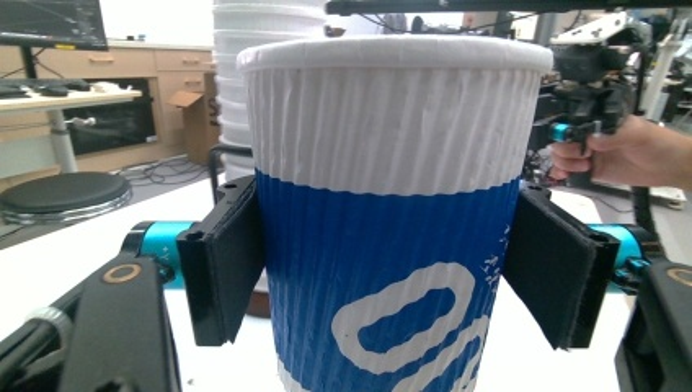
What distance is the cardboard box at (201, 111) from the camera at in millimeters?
2440 mm
